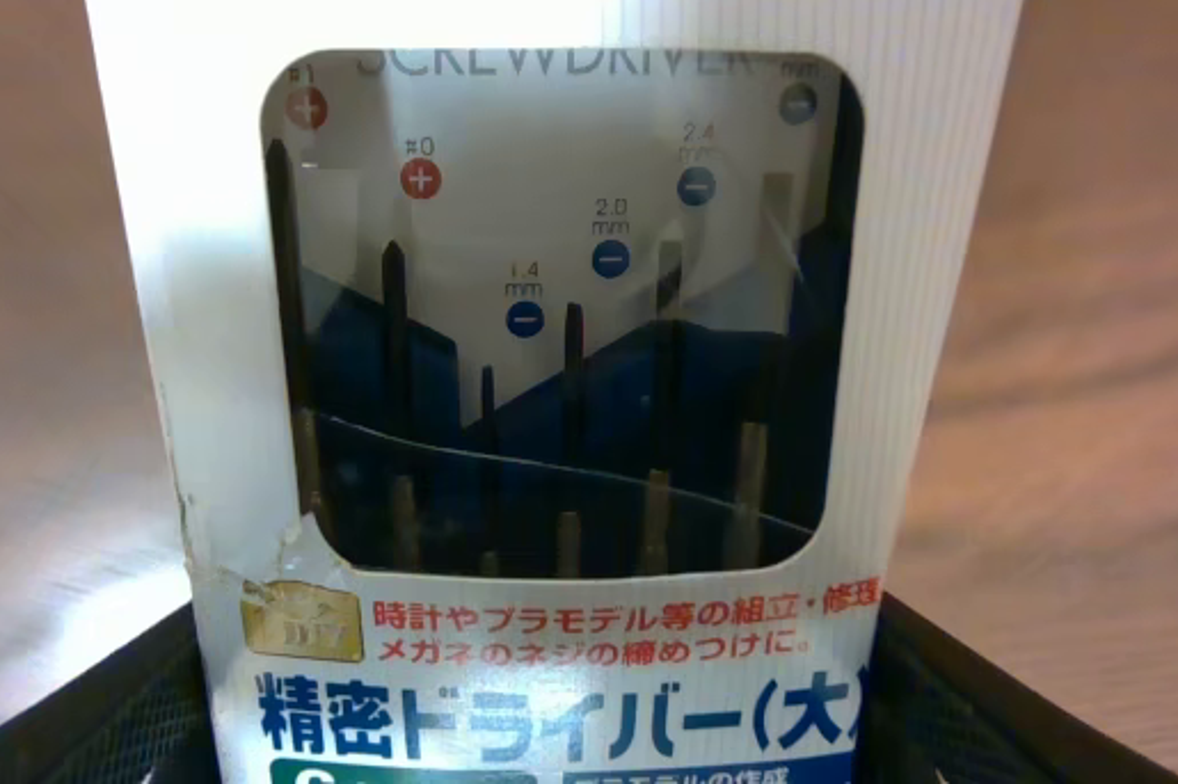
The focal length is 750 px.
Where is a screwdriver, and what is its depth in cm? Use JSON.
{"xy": [277, 158], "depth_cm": 6.2}
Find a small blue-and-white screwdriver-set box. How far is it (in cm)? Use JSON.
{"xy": [552, 202], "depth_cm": 6.9}
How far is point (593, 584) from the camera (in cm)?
7.2
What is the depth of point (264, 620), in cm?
7.3
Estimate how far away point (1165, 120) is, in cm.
16.2
